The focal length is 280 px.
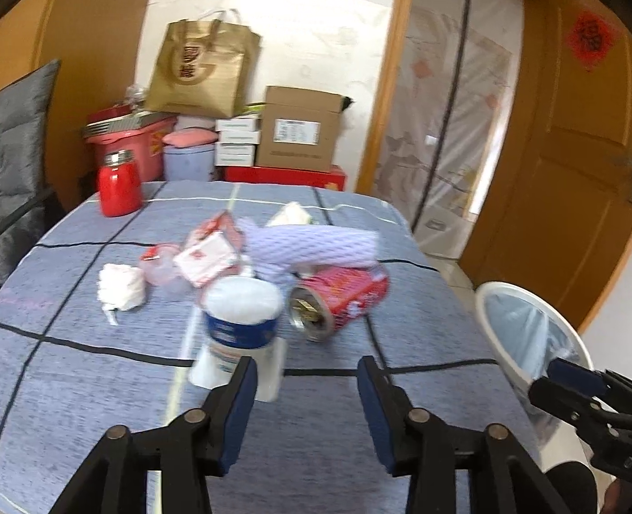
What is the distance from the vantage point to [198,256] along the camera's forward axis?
0.716 ft

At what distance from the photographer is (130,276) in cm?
19.9

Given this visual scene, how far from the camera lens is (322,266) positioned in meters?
0.235

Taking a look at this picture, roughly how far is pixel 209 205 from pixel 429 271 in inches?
13.70

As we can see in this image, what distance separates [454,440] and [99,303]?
0.286 metres

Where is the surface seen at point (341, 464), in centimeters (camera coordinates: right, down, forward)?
(1.6, 12.2, 12.9)

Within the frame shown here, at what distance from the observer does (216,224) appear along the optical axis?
0.240m

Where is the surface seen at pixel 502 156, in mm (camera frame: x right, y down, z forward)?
(1020, -589, 1194)

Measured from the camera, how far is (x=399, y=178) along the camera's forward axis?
1337mm

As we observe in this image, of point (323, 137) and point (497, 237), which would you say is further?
point (497, 237)

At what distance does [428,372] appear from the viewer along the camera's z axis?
7.90 inches

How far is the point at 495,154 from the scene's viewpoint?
4.098 ft

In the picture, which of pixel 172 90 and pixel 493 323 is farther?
pixel 172 90

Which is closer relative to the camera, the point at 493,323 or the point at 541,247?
the point at 493,323

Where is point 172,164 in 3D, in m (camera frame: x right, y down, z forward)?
(-0.453, -0.311, 0.764)

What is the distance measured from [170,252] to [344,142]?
898mm

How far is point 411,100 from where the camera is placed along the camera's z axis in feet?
3.672

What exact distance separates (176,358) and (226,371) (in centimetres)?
4.7

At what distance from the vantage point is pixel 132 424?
0.120 m

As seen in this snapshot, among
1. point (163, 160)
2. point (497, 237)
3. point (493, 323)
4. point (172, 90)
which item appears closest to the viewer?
point (493, 323)

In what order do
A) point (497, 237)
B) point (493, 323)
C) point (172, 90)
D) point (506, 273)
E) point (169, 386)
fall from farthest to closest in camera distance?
point (497, 237), point (506, 273), point (172, 90), point (493, 323), point (169, 386)

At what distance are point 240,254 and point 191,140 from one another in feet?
2.345

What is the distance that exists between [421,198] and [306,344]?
1375mm
